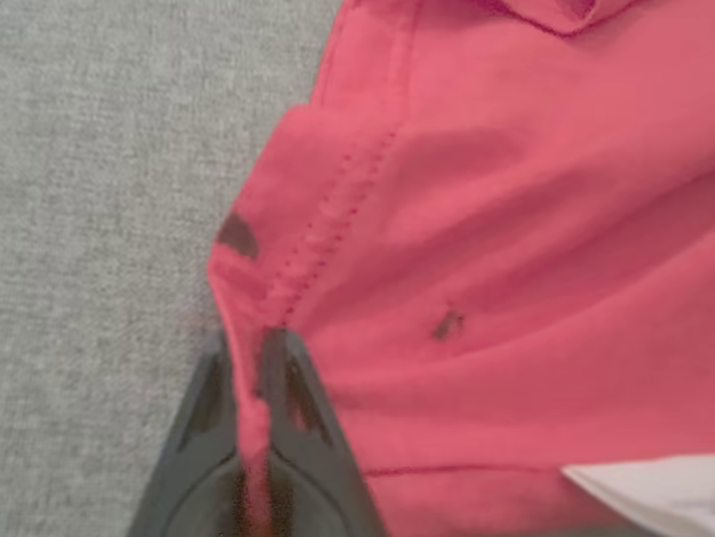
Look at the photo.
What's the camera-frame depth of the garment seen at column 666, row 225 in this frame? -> Maybe 13.5 centimeters.
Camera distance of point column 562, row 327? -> I'd say 11.2 centimeters.
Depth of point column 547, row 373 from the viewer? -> It's roughly 10.8 centimeters from the lens.
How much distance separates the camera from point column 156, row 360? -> The depth is 9.1 centimeters.
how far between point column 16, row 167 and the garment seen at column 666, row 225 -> roughly 12.1 centimeters
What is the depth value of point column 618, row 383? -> It's 11.2 centimeters away.
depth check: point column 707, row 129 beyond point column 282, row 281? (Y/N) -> Y
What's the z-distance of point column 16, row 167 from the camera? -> 10.4 centimeters.
